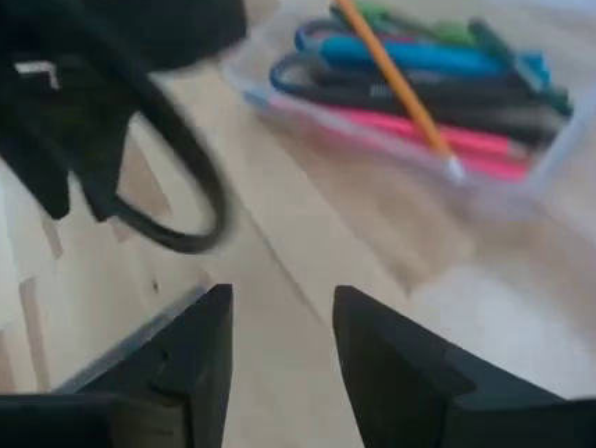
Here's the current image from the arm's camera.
1. So how far away from us is the orange pencil seen at (393, 67) in this picture?
The camera is 0.280 m from the orange pencil seen at (393, 67).
2. So how far away from us is the black pen seen at (449, 99) in this picture?
The camera is 0.271 m from the black pen seen at (449, 99).
3. So how far away from us is the pink marker seen at (449, 135) in this picture?
The camera is 0.260 m from the pink marker seen at (449, 135).
4. So how far away from us is the blue marker seen at (423, 56) in this picture?
The camera is 0.284 m from the blue marker seen at (423, 56).
5. So how far away from us is the spot at pixel (96, 118) in this picture?
The camera is 0.184 m from the spot at pixel (96, 118).
6. So how far away from us is the spot at pixel (468, 22) in this picture?
The camera is 0.315 m from the spot at pixel (468, 22).
7. Compared with the spot at pixel (164, 337), is the spot at pixel (81, 6) closer to the camera? Reply YES or NO.
NO.
8. Checking: how far is the spot at pixel (395, 27) from my camera right now?
Around 0.318 m.
